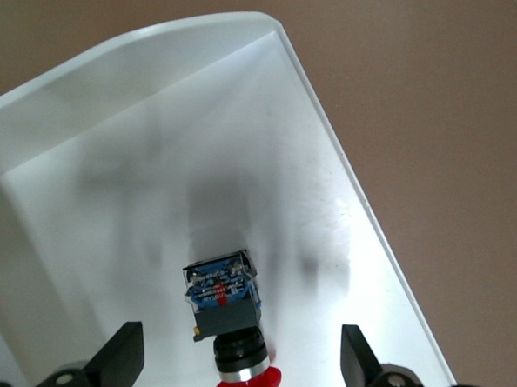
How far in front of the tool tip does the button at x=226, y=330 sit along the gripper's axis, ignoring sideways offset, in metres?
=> around 0.017 meters
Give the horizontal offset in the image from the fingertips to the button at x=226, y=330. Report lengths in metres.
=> left: 0.011 meters
